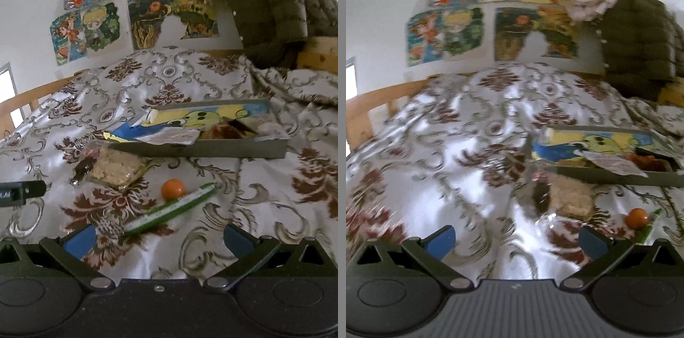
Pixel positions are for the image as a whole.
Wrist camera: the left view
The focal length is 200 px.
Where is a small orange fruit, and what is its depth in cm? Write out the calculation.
Location: (173, 189)
Opposite edges: (161, 195), (184, 184)
Size in pixels = sqrt((184 - 161)^2 + (195 - 184)^2) = 25 px
Actual size ≈ 3.5 cm
Depth = focal length * actual size / size in pixels = 200 * 3.5 / 25 = 28.0 cm
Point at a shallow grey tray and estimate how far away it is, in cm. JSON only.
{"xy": [210, 150], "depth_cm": 32.1}
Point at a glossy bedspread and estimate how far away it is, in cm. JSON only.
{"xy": [250, 220], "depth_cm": 18.1}
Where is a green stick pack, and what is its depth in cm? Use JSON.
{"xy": [171, 209], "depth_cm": 24.4}
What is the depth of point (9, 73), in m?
1.110
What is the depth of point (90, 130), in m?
0.543
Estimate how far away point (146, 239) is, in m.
0.220
